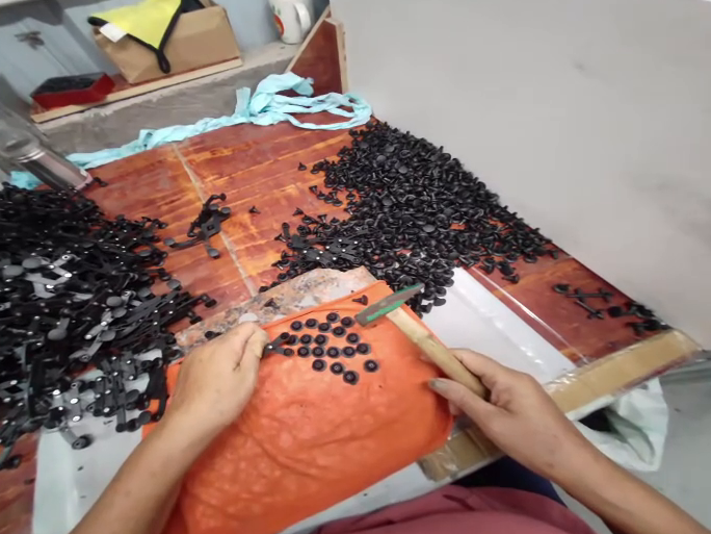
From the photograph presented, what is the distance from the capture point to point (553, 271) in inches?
17.35

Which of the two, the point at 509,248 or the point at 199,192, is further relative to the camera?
the point at 199,192

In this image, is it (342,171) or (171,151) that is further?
(171,151)

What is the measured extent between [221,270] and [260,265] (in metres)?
0.06

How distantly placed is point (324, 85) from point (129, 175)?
0.48 m

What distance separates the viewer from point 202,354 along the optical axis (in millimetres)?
300

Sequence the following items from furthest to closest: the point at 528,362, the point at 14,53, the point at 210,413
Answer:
the point at 14,53
the point at 528,362
the point at 210,413

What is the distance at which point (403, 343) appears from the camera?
14.61 inches

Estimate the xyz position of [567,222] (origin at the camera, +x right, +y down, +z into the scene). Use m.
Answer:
(0.250, -0.073, 0.418)

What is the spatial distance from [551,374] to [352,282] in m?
0.24

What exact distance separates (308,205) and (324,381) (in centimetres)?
32.8

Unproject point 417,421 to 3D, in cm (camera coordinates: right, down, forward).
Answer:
(5.5, 19.0, 33.8)

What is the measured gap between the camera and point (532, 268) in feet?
1.45

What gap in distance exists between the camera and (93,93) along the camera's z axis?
47.9cm

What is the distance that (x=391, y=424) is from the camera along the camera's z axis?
33.6 centimetres

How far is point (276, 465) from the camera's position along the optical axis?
12.59 inches

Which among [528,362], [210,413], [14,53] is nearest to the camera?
[210,413]

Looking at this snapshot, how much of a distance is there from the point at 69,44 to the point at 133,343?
0.69 m

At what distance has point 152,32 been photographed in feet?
1.44

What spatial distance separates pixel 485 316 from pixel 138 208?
0.58m

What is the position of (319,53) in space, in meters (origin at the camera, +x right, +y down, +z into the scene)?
(-0.068, -0.536, 0.560)

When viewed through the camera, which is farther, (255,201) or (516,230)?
(255,201)

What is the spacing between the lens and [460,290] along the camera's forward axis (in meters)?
0.42
